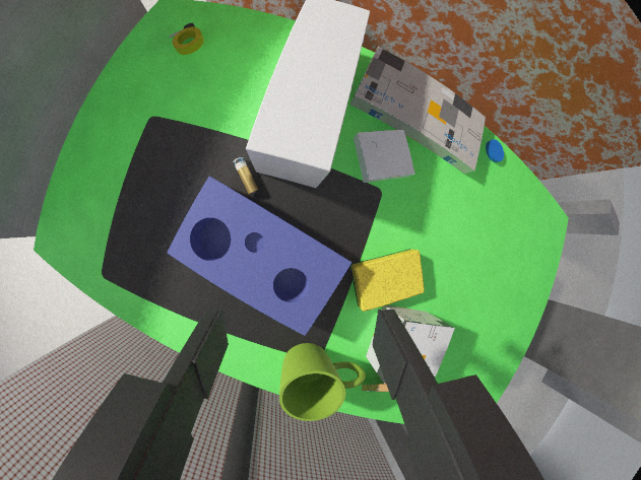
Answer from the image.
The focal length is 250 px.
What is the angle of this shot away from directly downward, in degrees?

9

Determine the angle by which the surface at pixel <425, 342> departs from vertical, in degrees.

90

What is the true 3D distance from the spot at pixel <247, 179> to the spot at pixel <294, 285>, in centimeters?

14.8

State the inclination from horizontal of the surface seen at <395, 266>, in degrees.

0

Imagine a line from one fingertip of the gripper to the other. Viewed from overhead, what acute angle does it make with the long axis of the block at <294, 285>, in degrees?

31

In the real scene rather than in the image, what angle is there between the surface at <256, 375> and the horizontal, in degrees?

0

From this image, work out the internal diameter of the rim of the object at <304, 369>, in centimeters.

7.2

